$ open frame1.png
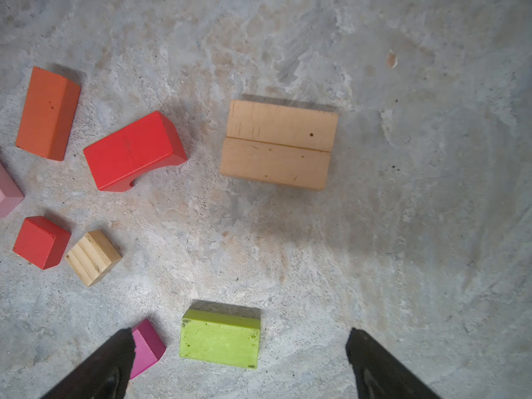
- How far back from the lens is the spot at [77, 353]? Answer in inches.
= 6.7
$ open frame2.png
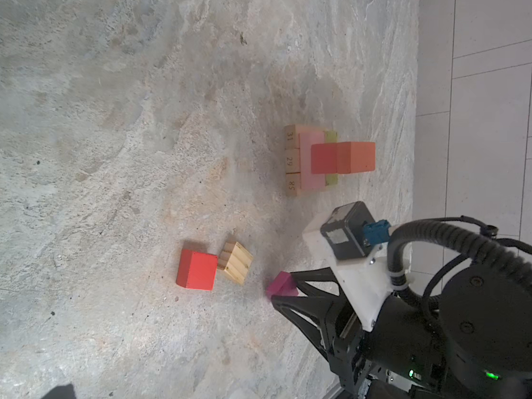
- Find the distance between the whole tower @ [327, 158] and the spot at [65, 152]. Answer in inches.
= 11.1
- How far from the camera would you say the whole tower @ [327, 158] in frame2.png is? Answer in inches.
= 15.4
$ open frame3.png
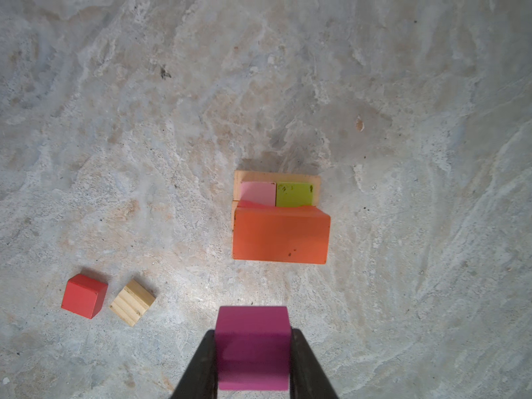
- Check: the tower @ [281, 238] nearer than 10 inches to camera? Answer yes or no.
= yes
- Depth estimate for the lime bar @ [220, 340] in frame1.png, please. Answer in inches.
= 6.3
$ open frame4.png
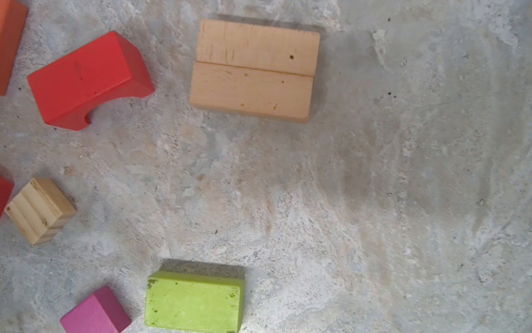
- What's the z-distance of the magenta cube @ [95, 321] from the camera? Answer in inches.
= 8.0
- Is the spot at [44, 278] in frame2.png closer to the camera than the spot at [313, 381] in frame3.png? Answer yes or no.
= no
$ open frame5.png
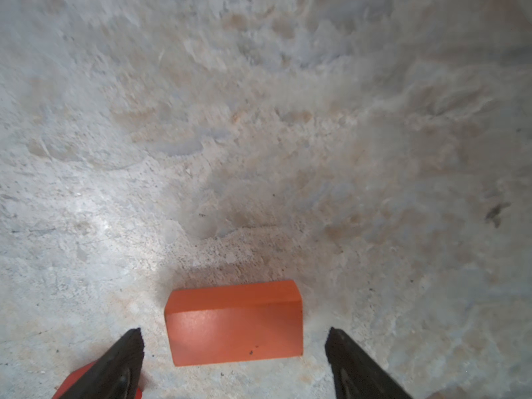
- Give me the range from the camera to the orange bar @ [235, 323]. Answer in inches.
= 3.6
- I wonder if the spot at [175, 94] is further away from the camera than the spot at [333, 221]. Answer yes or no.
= no
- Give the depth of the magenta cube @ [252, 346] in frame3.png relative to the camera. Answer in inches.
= 3.2
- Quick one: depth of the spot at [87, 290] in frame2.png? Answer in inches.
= 8.1
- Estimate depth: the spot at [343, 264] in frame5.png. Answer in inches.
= 4.4
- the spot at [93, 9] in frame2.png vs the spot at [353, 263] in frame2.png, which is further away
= spot at [353, 263] in frame2.png
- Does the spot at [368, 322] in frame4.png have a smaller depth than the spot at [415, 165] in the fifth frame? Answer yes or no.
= no
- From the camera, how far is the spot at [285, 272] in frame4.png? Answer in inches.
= 8.0
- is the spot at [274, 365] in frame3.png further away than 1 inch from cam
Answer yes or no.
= yes
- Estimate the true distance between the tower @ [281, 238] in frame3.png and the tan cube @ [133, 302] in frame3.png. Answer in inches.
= 6.5
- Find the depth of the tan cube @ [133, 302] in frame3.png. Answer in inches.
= 8.0
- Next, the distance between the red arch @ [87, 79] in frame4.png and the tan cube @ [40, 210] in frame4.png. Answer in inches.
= 3.4
